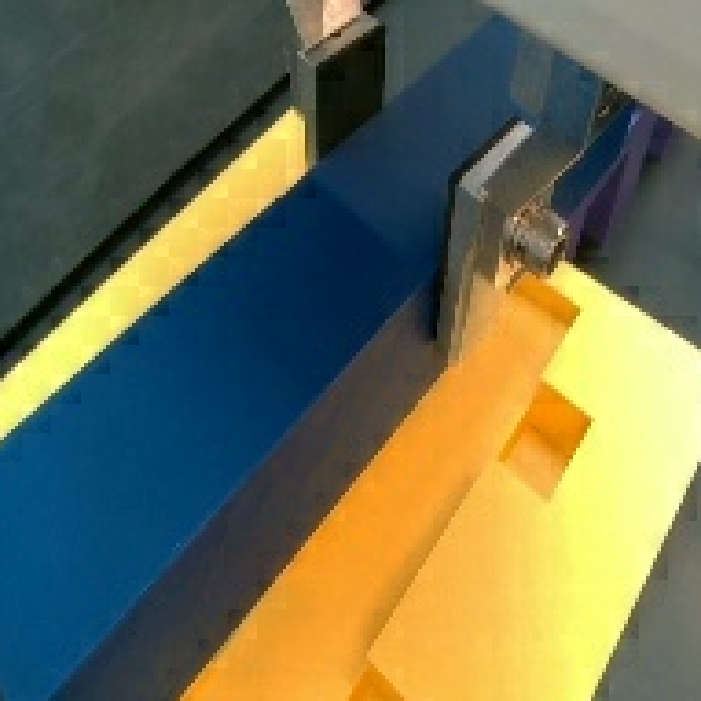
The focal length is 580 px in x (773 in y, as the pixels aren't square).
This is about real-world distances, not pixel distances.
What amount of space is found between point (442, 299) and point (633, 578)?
11.2cm

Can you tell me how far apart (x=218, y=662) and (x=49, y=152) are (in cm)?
25.0

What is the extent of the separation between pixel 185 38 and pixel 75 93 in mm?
74

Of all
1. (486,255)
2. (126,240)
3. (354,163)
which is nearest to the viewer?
(486,255)

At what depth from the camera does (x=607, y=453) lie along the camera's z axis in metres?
0.202

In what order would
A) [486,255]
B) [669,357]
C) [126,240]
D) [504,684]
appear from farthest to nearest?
1. [126,240]
2. [669,357]
3. [504,684]
4. [486,255]

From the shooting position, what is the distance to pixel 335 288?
118mm

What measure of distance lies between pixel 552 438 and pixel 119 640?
18.6 cm

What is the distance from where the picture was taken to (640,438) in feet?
0.668

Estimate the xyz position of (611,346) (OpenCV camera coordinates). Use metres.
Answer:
(0.103, -0.001, 0.224)

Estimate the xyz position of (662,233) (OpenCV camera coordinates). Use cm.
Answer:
(17.7, -5.0, 32.2)

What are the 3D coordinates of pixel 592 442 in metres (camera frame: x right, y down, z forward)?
(0.088, 0.025, 0.205)

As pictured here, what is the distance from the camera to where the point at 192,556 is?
9.4 centimetres

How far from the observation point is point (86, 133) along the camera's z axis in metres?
0.341

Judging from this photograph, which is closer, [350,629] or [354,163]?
[354,163]

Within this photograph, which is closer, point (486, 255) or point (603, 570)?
point (486, 255)

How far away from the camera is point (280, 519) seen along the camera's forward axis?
0.374 ft

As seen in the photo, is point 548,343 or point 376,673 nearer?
point 376,673

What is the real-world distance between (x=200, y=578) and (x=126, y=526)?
0.047 feet

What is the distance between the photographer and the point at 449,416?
0.227 m

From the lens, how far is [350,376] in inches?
4.37

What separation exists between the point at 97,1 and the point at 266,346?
31.0 centimetres

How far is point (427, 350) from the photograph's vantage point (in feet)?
0.447
